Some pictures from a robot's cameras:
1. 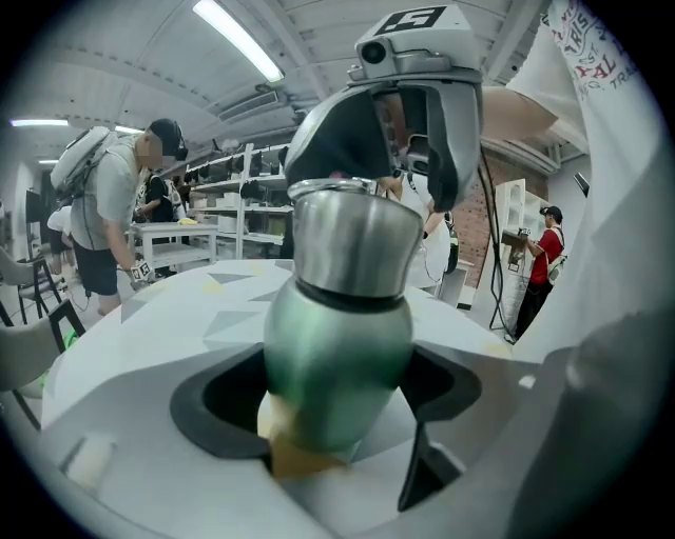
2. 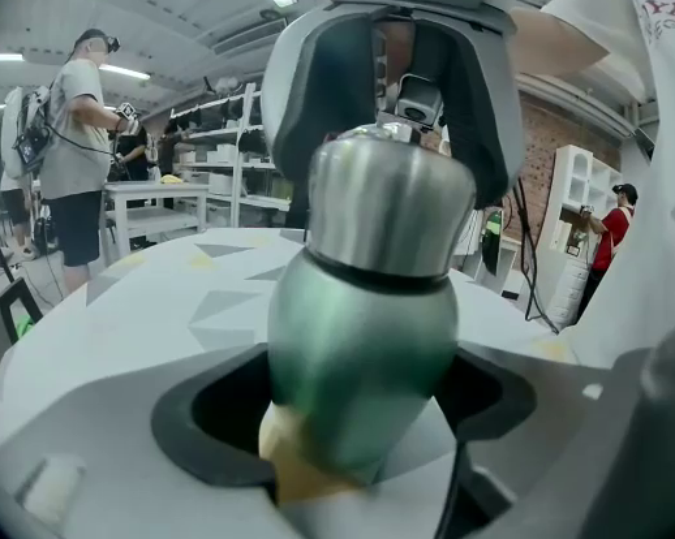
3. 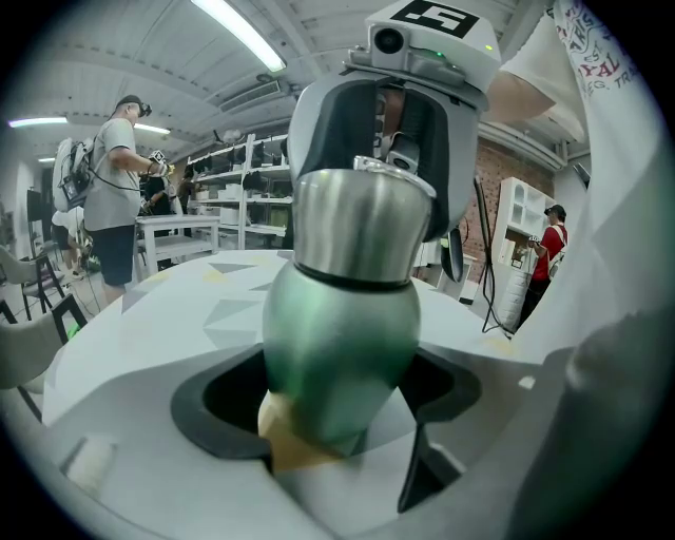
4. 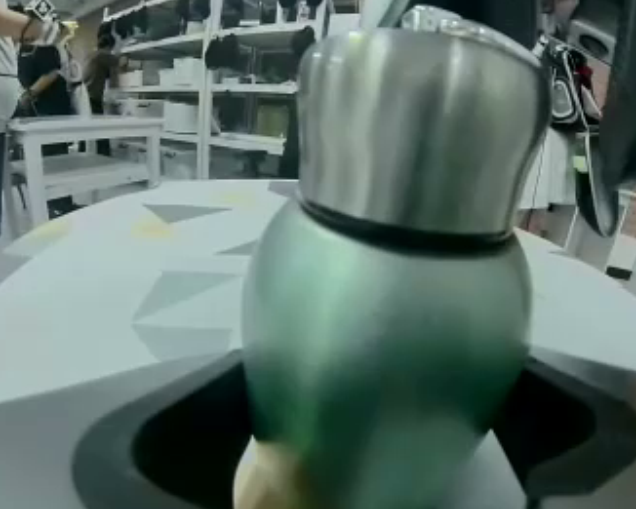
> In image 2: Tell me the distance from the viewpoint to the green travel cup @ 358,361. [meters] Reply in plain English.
Around 0.05 m.
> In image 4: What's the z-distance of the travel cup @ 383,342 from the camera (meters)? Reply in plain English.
It's roughly 0.05 m from the lens.
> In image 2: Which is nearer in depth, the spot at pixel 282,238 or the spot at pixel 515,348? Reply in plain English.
That's the spot at pixel 515,348.
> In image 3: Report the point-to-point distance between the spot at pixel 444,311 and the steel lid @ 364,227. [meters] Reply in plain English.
roughly 0.29 m
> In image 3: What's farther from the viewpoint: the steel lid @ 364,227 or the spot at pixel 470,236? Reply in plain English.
It would be the spot at pixel 470,236.
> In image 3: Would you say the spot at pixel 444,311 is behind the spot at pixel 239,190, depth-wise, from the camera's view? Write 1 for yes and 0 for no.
0
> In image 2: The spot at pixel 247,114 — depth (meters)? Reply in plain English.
Somewhere near 1.76 m.
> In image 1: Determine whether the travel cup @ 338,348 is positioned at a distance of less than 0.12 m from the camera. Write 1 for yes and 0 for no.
1
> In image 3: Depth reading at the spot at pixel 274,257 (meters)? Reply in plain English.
0.41 m or so.
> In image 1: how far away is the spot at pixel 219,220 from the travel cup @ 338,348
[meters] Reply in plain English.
Roughly 3.05 m in a straight line.
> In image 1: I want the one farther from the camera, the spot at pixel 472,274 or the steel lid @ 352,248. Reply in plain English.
The spot at pixel 472,274 is the more distant one.
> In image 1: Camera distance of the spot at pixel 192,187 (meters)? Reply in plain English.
2.41 m or so.
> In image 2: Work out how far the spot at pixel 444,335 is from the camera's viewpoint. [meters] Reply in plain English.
0.06 m, roughly.
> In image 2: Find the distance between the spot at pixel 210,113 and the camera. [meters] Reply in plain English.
The spot at pixel 210,113 sits about 1.99 m away.
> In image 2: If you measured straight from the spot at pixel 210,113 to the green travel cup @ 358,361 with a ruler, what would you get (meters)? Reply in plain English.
I'd say 3.44 m.
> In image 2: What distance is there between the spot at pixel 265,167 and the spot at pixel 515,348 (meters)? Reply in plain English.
It comes to 2.38 m.
